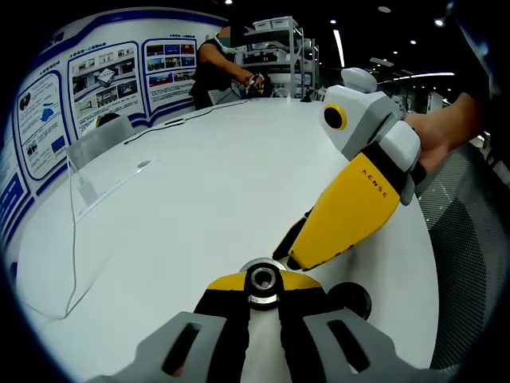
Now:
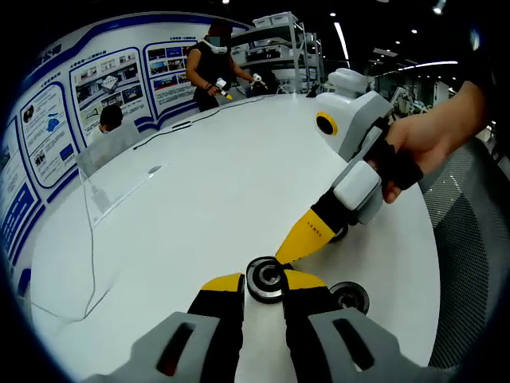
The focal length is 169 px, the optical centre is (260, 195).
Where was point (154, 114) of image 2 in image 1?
[148, 111]
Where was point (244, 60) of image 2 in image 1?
[241, 61]
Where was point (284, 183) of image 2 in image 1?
[278, 182]
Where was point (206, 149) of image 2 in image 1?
[198, 146]
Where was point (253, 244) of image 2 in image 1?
[245, 242]
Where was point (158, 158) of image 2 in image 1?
[149, 153]
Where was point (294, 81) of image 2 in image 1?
[289, 86]
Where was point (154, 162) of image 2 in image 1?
[145, 157]
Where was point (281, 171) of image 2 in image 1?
[275, 169]
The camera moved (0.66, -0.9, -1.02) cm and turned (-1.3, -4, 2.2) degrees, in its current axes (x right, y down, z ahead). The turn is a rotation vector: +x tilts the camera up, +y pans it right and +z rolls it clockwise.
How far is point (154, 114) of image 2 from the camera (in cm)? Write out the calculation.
In image 1: (148, 111)
Lens distortion: too large to triangulate
Depth: about 168.0 cm
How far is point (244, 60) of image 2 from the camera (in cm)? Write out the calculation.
In image 1: (241, 61)
Lens distortion: too large to triangulate
Depth: about 197.6 cm
